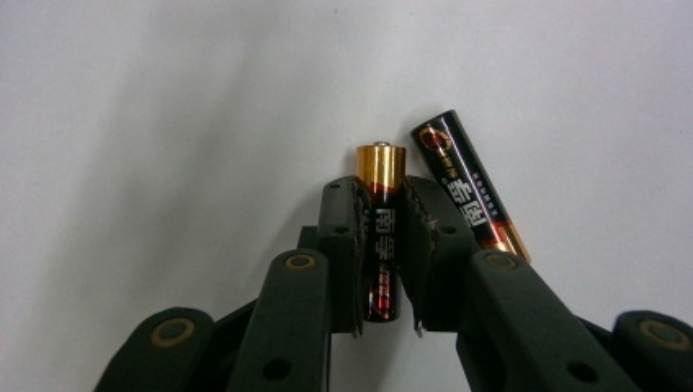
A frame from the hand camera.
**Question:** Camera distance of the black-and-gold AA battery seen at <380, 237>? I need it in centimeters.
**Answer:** 9.0 cm

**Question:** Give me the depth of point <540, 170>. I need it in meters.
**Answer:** 0.110 m

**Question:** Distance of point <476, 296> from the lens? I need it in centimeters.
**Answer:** 6.4 cm

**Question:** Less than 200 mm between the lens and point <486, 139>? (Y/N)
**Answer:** Y

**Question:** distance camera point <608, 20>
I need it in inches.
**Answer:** 4.2 in

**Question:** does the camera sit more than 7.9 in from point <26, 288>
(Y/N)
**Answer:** N

